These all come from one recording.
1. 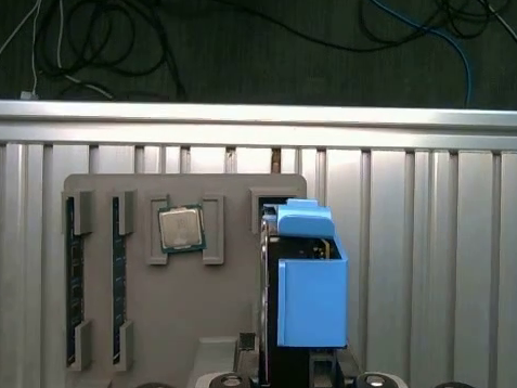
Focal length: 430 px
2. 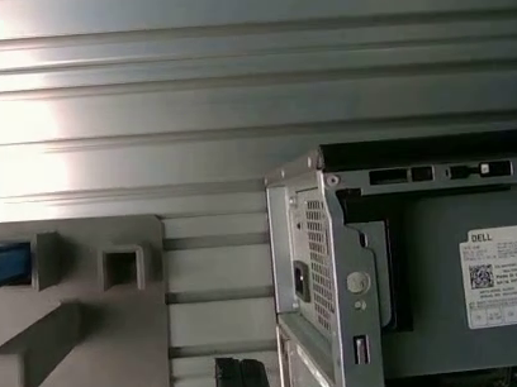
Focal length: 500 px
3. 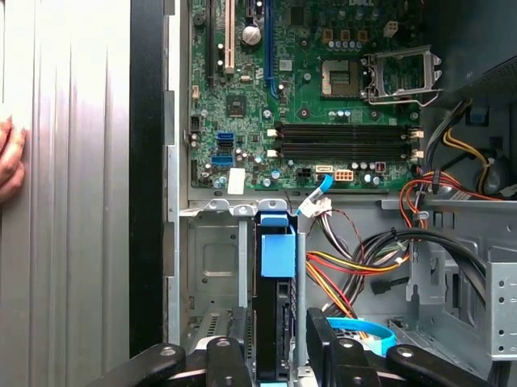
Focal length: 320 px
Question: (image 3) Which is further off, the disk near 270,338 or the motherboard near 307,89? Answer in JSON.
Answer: {"value": "motherboard"}

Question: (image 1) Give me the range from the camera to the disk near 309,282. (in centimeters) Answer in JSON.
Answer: {"value_cm": 11.3}

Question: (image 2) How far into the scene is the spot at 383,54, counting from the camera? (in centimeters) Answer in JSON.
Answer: {"value_cm": 39.3}

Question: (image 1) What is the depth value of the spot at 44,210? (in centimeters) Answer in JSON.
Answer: {"value_cm": 37.9}

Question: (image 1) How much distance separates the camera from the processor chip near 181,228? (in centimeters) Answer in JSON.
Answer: {"value_cm": 35.8}

